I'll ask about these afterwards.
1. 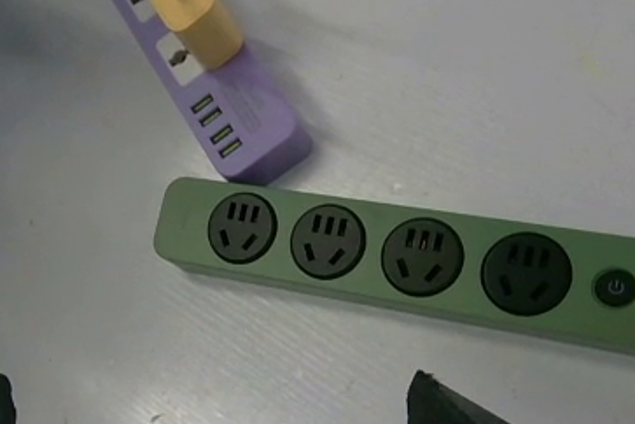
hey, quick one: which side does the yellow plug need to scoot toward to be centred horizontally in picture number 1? right
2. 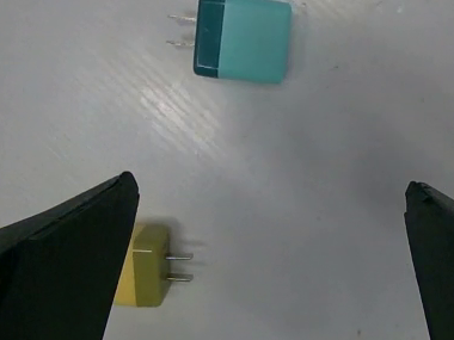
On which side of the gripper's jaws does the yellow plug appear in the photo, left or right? left
